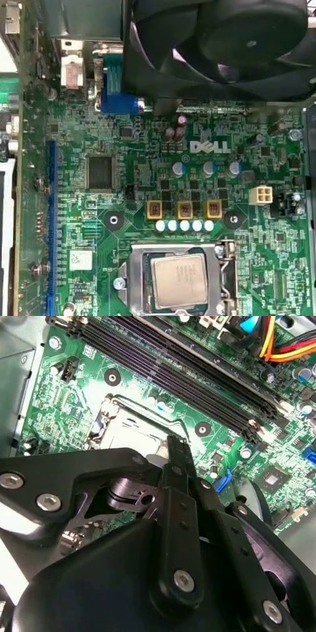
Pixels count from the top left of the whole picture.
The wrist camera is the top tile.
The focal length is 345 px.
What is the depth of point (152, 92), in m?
0.161
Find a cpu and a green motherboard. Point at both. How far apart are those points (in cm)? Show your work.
Cpu: at (180, 282), depth ≈ 20.5 cm
Green motherboard: at (124, 249), depth ≈ 21.0 cm
Offset across the image ≈ 3.9 cm
Depth offset = 21.0 - 20.5 = 0.5 cm
Straight-line distance = √(offset across the image² + depth offset²) = √(3.9² + 0.5²) = 3.9 cm
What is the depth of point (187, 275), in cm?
20.6
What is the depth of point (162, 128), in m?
0.219
